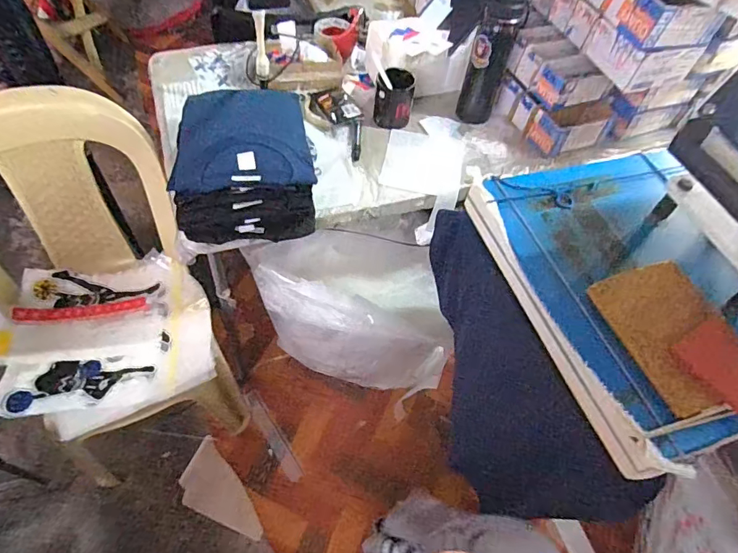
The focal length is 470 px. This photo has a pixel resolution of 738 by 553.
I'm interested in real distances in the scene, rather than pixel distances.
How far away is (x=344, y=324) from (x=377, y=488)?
56.0 centimetres

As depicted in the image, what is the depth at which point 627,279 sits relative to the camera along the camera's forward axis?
0.607 m

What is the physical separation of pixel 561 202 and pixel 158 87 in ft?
3.051

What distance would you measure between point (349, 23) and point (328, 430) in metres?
1.156

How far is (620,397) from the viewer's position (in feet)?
1.692

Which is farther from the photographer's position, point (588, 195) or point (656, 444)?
point (588, 195)

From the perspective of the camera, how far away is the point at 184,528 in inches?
51.71

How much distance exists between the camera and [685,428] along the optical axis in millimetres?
499

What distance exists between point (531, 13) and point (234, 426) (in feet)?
4.470

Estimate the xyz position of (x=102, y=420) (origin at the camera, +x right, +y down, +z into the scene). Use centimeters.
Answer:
(-55.4, 29.9, 97.3)

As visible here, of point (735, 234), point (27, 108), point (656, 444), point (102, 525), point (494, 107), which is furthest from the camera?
point (102, 525)

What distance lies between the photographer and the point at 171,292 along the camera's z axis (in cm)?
115.8

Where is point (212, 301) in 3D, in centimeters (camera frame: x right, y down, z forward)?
(-38.9, 6.2, 116.1)

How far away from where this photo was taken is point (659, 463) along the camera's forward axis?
471 mm

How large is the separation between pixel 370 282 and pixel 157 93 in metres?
0.659

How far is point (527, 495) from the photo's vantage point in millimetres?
811

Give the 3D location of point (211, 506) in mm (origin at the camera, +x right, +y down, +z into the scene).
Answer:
(-447, 652, 1331)

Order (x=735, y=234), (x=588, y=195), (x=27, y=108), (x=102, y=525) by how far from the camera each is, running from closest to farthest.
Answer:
(x=735, y=234) < (x=588, y=195) < (x=27, y=108) < (x=102, y=525)

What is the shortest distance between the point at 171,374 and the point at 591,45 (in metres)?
1.126

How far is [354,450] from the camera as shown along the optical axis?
141.2cm

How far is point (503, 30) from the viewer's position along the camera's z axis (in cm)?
94.7

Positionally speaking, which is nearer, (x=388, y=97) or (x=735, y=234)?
(x=735, y=234)
